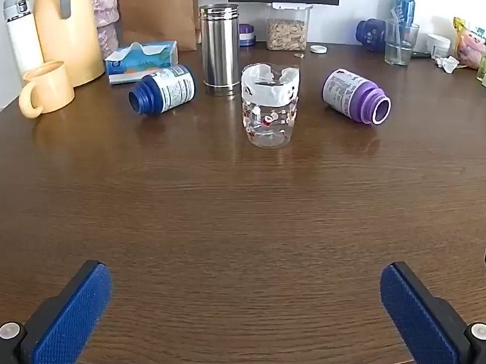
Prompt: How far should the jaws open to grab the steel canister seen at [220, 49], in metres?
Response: 0.058

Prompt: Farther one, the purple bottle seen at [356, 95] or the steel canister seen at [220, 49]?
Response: steel canister

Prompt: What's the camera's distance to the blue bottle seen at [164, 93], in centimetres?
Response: 43.4

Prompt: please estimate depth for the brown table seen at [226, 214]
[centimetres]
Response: 30.1

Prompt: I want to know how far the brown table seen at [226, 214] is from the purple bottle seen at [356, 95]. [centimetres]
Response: 24.0

